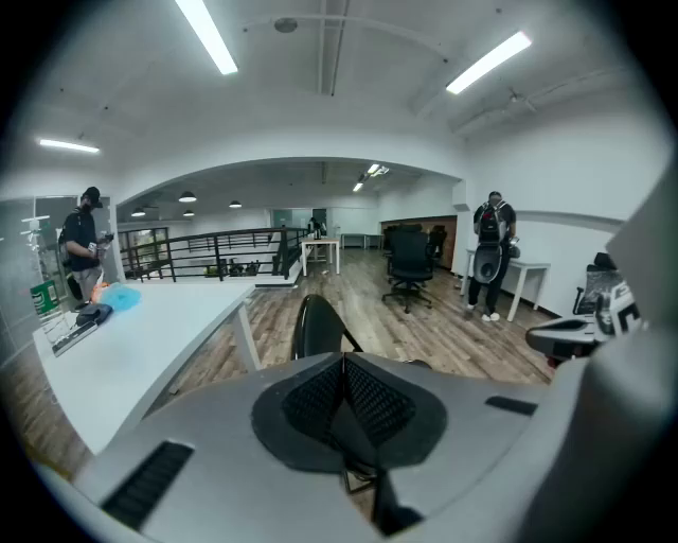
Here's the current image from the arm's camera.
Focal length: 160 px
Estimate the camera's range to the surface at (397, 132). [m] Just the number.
2.29
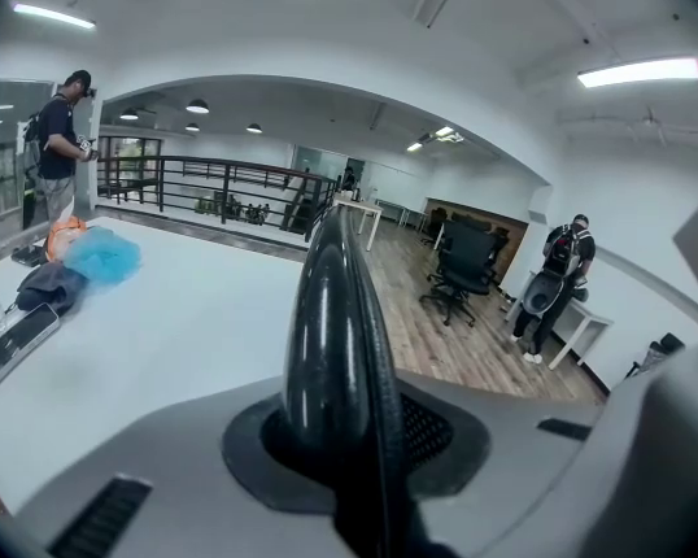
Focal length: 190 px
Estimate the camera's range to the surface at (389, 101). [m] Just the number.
1.94
